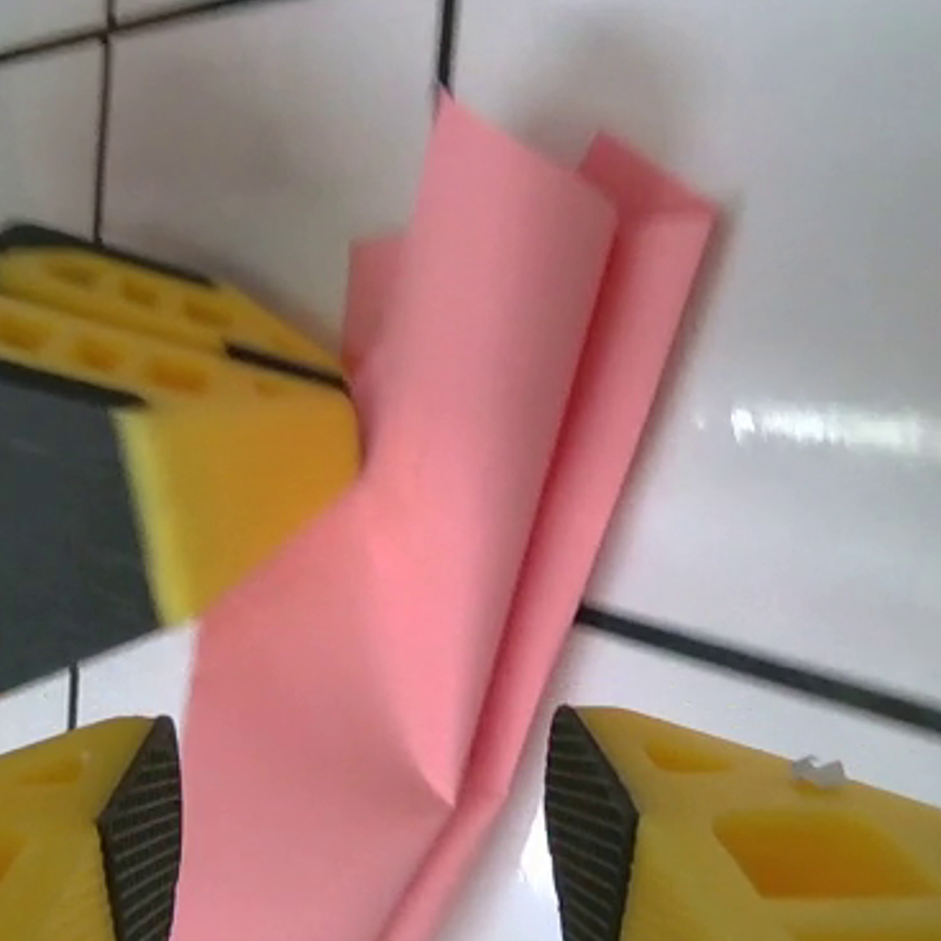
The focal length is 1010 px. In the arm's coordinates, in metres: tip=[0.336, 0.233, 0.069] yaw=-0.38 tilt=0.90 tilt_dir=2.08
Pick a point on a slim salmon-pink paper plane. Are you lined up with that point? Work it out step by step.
Slim salmon-pink paper plane: pixel (374, 673)
Going straight down, the gripper lands at: (678, 657)
Gap right in the image ~ -0.049 m
Gap up in the image ~ -0.008 m
Image right, in the arm's axes = (cos(yaw), sin(yaw)) = (cos(-0.38), sin(-0.38)) = (0.929, -0.371)
Image up, in the arm's axes = (-sin(yaw), cos(yaw)) = (0.371, 0.929)
Move = gap right * image right + gap up * image up = -0.049 * (0.929, -0.371) + (-0.008) * (0.371, 0.929) = (-0.048, 0.011) m
New position = tip + move = (0.336, 0.233) + (-0.048, 0.011) = (0.288, 0.244) m
Distance to move = sqrt((-0.048)**2 + 0.011**2) = 0.049 m
Lined up (within 0.02 m)? 0.049 >= 0.02, so no
